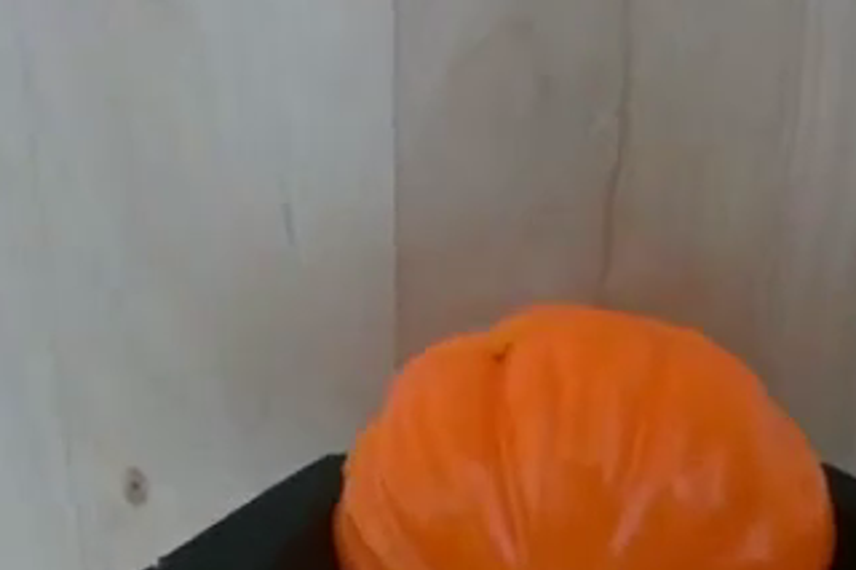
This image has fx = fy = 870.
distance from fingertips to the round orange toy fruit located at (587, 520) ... 0.03 m
